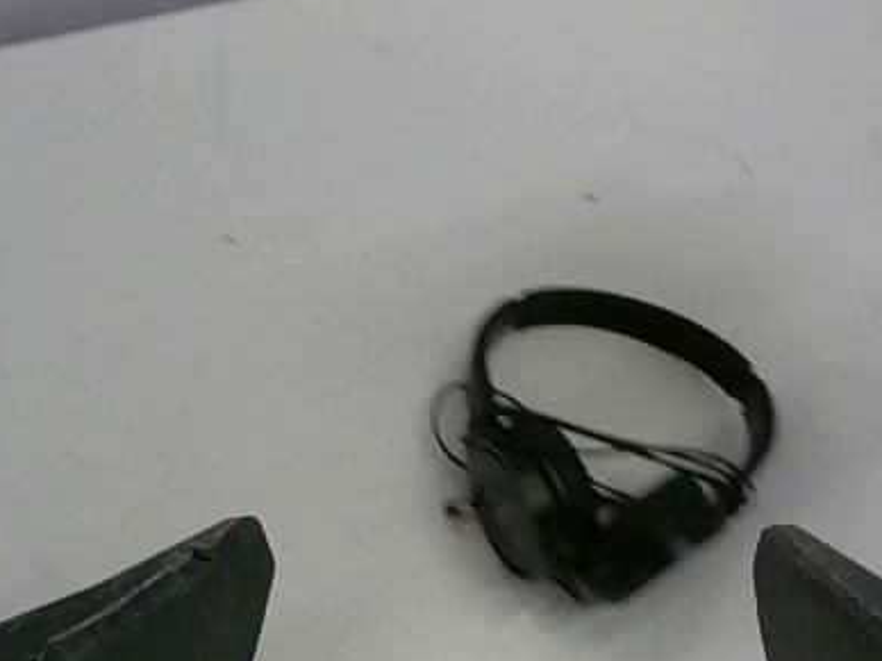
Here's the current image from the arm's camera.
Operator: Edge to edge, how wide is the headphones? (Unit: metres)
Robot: 0.147 m
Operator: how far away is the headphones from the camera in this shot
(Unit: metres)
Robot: 0.368 m
